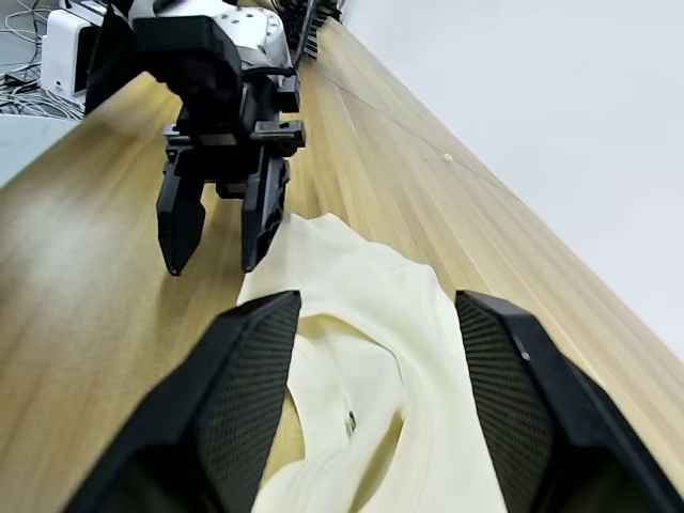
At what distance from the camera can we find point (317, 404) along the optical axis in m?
0.183

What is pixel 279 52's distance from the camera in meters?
0.268

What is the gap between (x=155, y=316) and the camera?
183 mm

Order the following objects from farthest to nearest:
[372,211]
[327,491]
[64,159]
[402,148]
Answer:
[402,148] → [372,211] → [64,159] → [327,491]

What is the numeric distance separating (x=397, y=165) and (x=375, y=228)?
21.2 centimetres

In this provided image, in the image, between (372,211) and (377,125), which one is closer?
(372,211)

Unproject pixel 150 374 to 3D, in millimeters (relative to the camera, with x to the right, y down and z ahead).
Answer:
(-100, 50, 162)

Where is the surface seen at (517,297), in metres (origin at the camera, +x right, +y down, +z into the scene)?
(0.207, 0.028, 0.402)

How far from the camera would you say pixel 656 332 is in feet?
1.728

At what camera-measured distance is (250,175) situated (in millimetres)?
203

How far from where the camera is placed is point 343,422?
7.10 inches

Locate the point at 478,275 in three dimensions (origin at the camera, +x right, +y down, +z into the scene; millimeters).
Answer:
(156, 0, 396)

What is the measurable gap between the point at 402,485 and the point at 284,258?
17.0cm

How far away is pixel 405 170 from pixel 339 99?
22.2 centimetres

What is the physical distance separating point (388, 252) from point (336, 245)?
0.060 meters

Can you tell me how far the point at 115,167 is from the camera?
246 millimetres

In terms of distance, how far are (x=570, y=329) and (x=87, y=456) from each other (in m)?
0.475

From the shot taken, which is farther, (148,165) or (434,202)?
(434,202)

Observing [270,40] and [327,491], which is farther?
[270,40]

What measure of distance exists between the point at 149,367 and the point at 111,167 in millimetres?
169

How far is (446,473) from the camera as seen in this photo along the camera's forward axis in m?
0.184

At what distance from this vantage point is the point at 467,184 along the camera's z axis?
61.6 cm

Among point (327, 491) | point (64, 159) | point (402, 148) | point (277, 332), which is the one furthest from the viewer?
point (402, 148)
